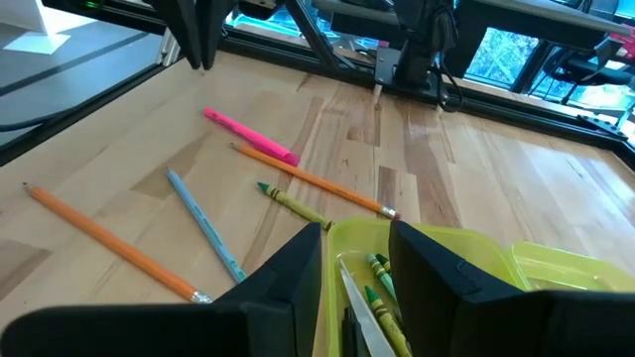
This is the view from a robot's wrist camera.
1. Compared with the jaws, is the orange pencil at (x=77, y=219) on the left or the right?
I'm going with left.
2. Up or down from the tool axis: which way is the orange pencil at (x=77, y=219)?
To aim directly at the orange pencil at (x=77, y=219), the end effector must shift, in its own frame, down.
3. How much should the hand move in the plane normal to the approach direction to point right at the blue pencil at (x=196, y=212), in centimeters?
Aligning the claw with the blue pencil at (x=196, y=212) in the gripper's own frame takes 11.2 centimeters to the left and 5.9 centimeters down.
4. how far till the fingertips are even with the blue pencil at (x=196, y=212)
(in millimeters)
Roughly 139 millimeters ahead of the tips.
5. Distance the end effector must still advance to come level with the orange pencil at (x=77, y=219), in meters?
About 0.112 meters.
